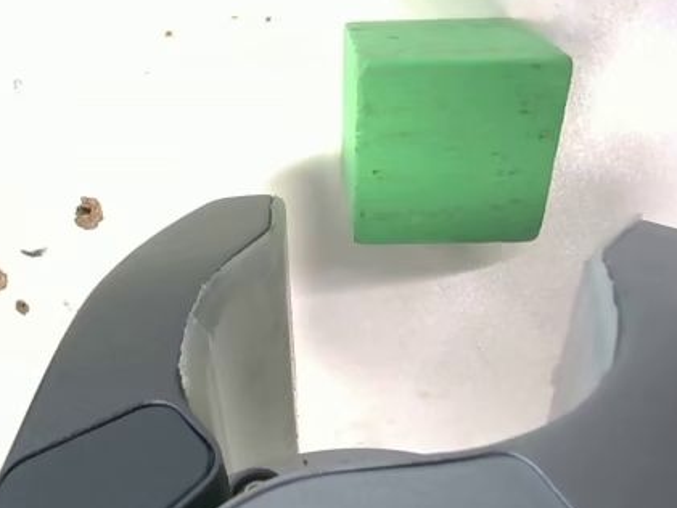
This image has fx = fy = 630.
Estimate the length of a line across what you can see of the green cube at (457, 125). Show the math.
True size ≈ 5.2 cm
Edges: (457, 18), (457, 243)
Size in pixels = 243 - 18 = 225 px
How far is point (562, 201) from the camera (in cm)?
17.2
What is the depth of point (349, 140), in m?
0.136
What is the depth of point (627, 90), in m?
0.156
